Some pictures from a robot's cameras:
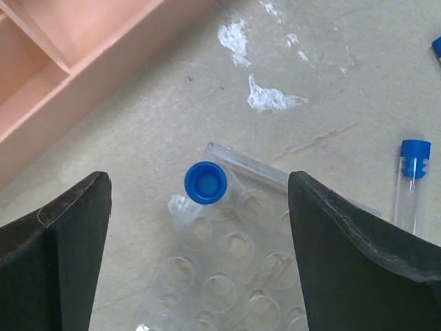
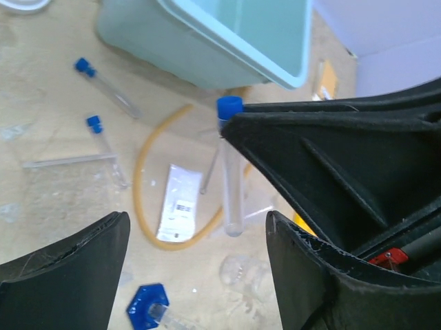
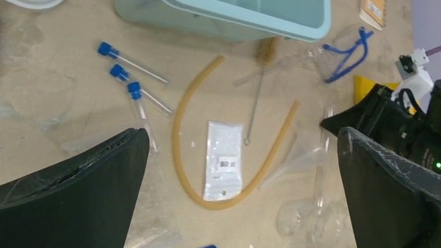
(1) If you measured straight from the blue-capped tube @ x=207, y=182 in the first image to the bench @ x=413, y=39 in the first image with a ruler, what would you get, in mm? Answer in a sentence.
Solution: The distance from the blue-capped tube @ x=207, y=182 in the first image to the bench @ x=413, y=39 in the first image is 148 millimetres.
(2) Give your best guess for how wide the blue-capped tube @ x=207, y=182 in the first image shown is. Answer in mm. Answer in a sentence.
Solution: In reality, the blue-capped tube @ x=207, y=182 in the first image shown is 13 millimetres wide.
